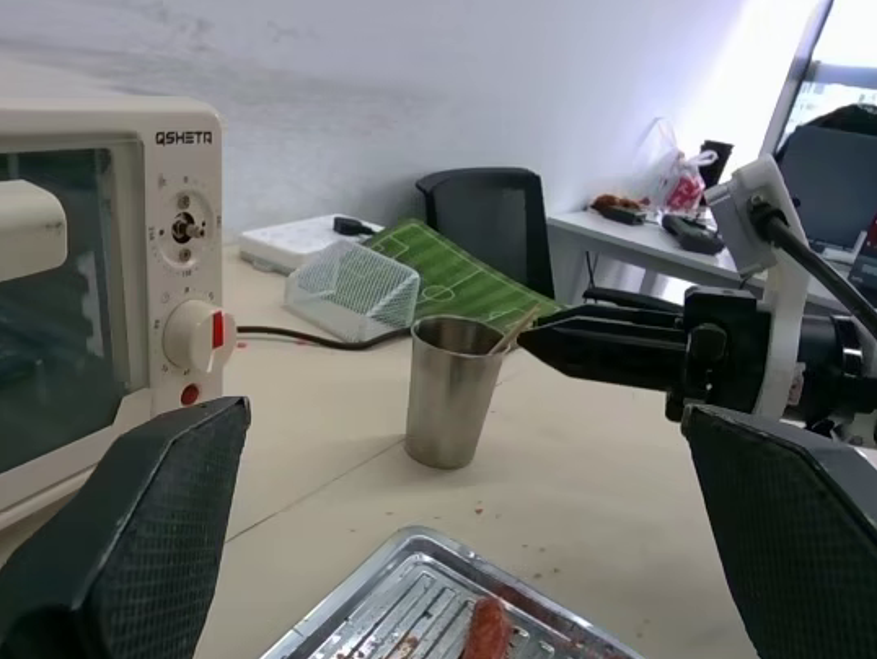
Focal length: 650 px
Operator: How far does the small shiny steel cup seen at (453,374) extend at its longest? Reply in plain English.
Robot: Around 10.0 cm, longest side.
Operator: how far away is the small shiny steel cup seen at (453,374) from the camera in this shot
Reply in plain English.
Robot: Maybe 38.6 cm.
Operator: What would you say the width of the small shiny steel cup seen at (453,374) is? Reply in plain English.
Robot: 5.1 cm wide.
